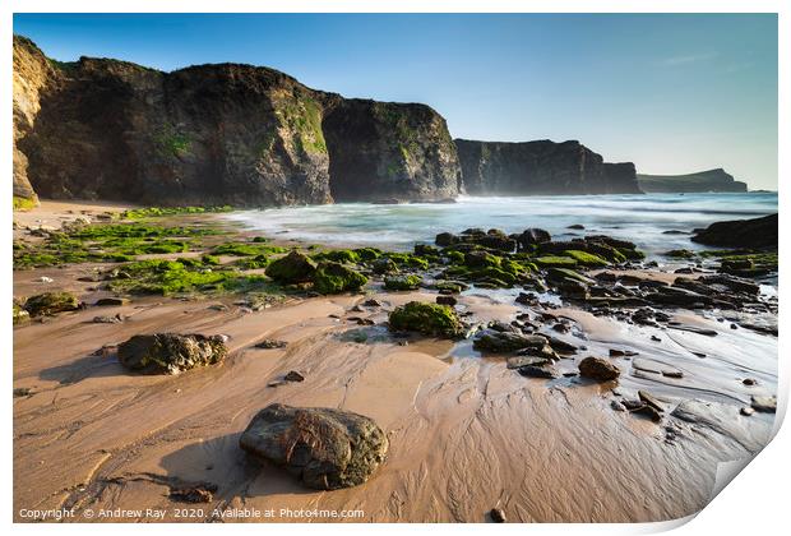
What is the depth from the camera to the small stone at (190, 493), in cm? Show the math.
Opposite edges: (169, 493), (215, 493)
Physical size across the view ≈ 31.4 cm
Size in pixels = 215 - 169 = 46 px
Focal length ≈ 380 px
Depth = focal length × physical size / size in pixels = 380 × 31.4 / 46 = 259.4 cm
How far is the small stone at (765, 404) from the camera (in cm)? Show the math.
Opposite edges: (750, 405), (777, 404)
Physical size across the view ≈ 28.8 cm
Size in pixels = √((777 - 750)² + (405 - 404)²) = 27 px
Depth = focal length × physical size / size in pixels = 380 × 28.8 / 27 = 405.3 cm
